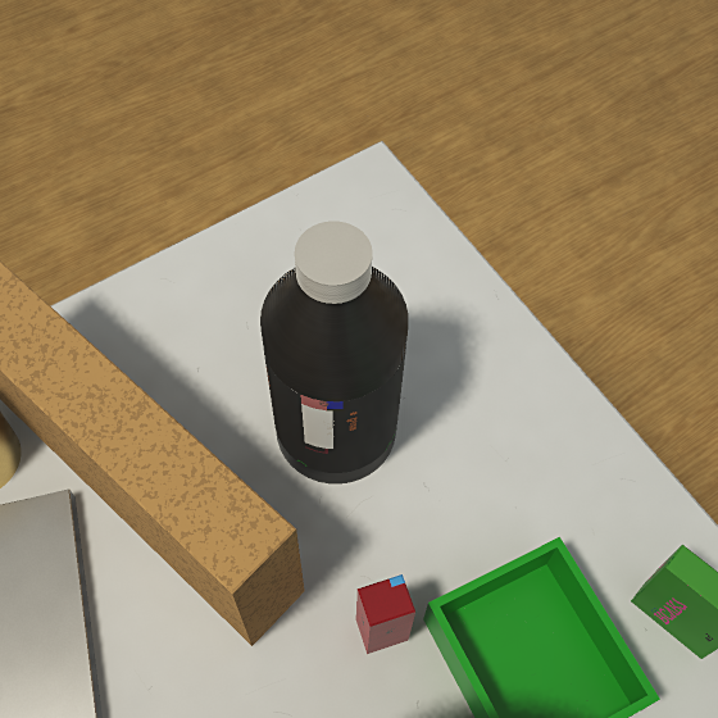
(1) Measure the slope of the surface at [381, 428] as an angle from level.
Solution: 90°
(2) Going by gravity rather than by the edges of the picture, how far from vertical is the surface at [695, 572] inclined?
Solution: 90°
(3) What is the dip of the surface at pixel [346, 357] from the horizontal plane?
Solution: 59°
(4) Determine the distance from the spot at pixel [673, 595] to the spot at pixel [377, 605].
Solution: 13.4 centimeters
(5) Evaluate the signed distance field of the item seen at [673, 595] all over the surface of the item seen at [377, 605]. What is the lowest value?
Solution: 11.0 centimeters
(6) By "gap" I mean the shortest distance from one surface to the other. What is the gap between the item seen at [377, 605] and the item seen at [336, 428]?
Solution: 6.8 centimeters
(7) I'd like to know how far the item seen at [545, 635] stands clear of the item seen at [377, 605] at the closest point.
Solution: 1.0 centimeters
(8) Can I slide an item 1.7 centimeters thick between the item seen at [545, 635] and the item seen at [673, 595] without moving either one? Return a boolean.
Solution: true
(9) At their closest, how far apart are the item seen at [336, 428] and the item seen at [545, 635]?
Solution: 7.7 centimeters
